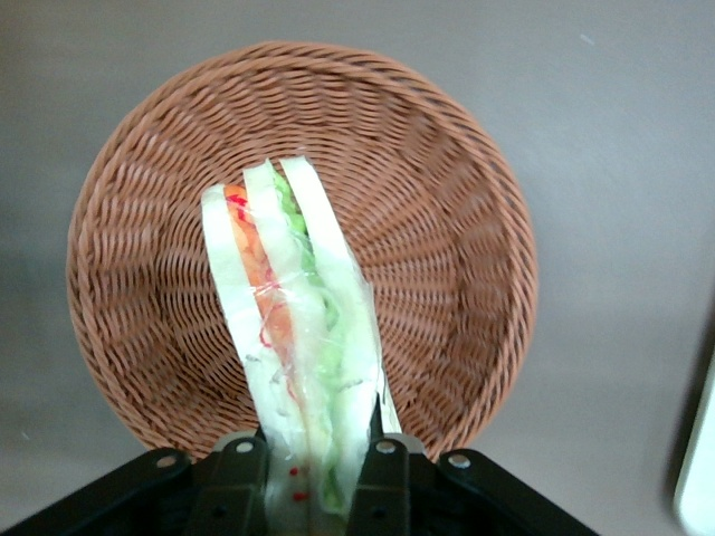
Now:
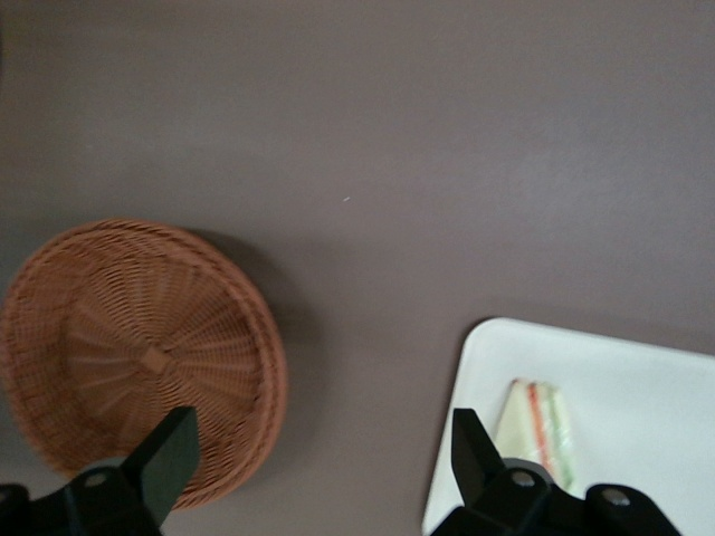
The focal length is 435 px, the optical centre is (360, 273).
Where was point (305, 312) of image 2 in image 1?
hidden
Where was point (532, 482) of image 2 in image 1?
on the gripper
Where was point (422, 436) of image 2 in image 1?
[674, 375]
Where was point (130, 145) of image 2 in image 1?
out of view
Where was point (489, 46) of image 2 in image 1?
out of view
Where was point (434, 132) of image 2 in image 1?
out of view
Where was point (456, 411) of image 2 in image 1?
on the gripper
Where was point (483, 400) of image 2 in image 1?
out of view
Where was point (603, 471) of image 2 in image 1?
out of view
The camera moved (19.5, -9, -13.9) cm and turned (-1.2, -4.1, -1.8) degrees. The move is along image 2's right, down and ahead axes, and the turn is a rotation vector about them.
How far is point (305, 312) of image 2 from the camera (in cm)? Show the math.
Same point in image 1: hidden, so can't triangulate
Estimated depth: about 44.0 cm
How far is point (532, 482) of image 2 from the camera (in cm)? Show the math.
Same point in image 1: it moves with the camera, so can't triangulate
Estimated depth: about 10.1 cm
